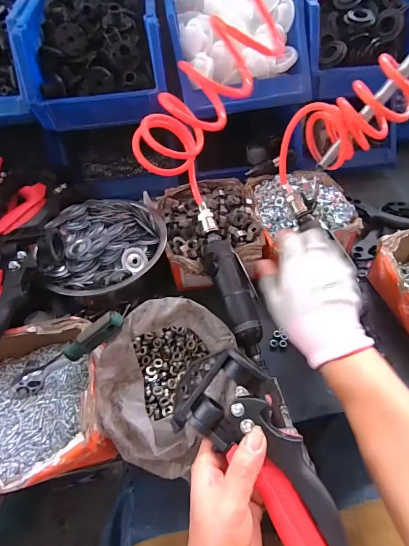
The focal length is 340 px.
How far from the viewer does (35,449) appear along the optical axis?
0.346 m

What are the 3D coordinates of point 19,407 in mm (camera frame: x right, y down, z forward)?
(-200, 146, 378)

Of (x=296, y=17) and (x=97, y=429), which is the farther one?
(x=296, y=17)

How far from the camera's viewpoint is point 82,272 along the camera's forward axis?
0.444m

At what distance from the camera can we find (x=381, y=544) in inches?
15.68

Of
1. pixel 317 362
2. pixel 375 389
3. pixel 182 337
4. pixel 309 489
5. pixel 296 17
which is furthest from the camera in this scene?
pixel 296 17

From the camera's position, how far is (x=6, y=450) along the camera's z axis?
13.50 inches

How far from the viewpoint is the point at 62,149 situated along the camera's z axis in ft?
1.979

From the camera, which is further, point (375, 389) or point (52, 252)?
point (52, 252)

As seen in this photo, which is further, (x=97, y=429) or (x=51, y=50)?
(x=51, y=50)

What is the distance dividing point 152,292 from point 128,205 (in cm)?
13.8

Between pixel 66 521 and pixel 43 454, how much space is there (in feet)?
2.169

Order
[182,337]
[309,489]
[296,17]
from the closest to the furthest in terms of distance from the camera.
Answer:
[309,489]
[182,337]
[296,17]

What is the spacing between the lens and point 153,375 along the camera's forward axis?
39.1 centimetres

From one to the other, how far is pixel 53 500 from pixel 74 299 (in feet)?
2.067

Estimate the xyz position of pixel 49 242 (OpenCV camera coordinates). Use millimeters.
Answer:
(-186, -37, 414)

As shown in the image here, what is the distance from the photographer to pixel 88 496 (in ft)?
2.910

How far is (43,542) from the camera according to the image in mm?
788

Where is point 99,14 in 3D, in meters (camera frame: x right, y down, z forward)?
(-0.165, -0.409, 0.532)

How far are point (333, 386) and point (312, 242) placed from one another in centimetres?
14.8

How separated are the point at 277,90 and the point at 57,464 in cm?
54.8

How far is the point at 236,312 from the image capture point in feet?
1.334

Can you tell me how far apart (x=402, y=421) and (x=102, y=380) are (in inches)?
10.96
